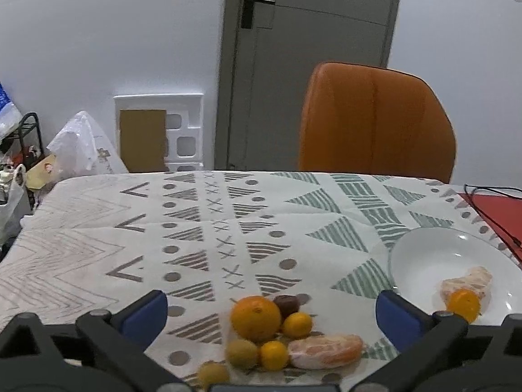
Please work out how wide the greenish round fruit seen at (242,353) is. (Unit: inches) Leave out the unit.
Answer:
1.1
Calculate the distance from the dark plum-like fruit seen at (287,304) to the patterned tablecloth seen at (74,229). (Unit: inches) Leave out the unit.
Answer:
11.2
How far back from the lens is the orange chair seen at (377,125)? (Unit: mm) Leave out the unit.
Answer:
839
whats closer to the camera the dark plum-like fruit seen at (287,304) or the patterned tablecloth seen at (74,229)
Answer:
dark plum-like fruit
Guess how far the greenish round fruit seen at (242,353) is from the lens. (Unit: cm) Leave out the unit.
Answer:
25.7
